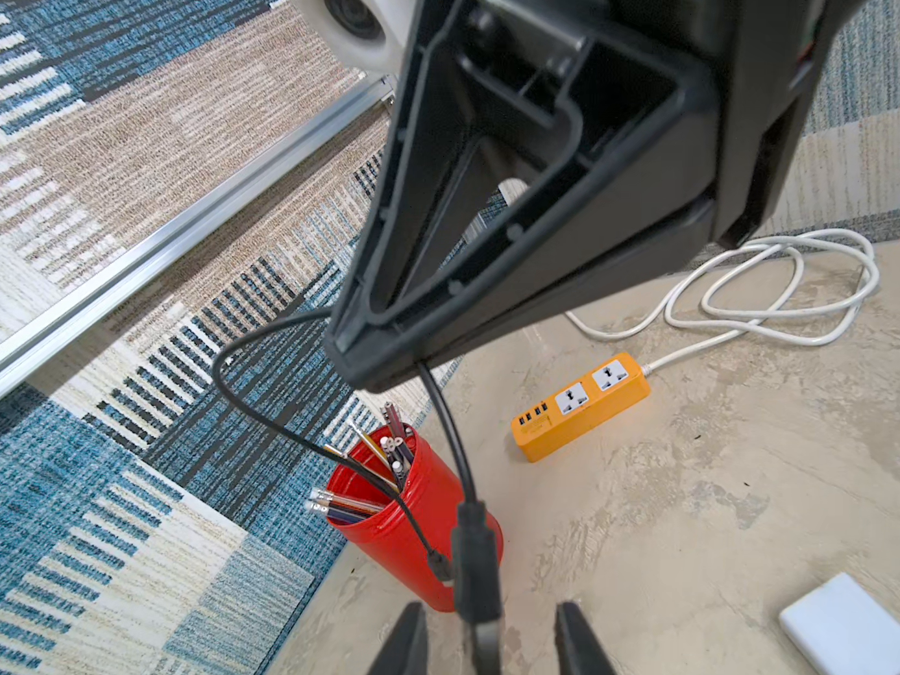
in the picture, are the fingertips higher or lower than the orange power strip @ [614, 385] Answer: lower
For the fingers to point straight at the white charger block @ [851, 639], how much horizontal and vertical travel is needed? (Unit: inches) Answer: right: 8, down: 6
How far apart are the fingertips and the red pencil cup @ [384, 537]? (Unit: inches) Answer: 11
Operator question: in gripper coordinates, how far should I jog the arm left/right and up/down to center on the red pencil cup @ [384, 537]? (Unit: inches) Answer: left: 4, down: 7
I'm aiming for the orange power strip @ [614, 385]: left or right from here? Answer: right
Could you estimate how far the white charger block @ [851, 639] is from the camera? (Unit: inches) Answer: 10
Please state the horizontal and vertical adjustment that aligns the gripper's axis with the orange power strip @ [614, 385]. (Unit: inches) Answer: right: 5, down: 5
